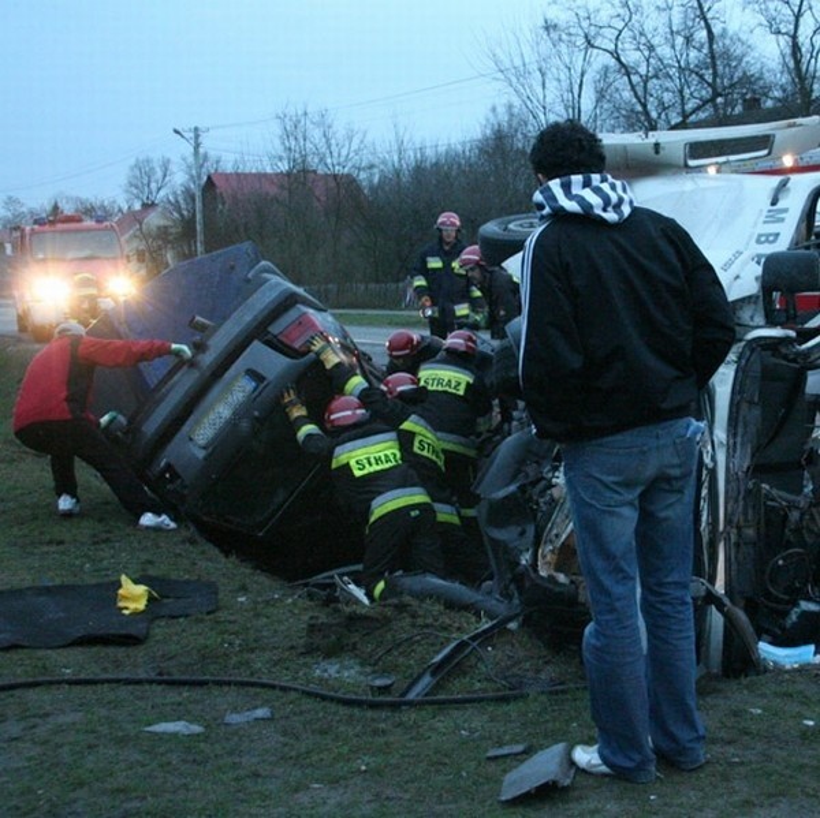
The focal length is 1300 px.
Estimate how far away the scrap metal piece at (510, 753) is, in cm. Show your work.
Edge pixels: (485, 755), (530, 748)
Actual span ≈ 13.8 cm
Span in pixels = √((530 - 485)² + (755 - 748)²) = 46 px
Distance from the camera = focal length × actual span / span in pixels = 1300 × 13.8 / 46 = 390.0 cm
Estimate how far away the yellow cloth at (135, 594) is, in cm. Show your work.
Edge pixels: (116, 596), (158, 596)
Actual span ≈ 20.2 cm
Span in pixels = 158 - 116 = 42 px
Distance from the camera = focal length × actual span / span in pixels = 1300 × 20.2 / 42 = 625.2 cm
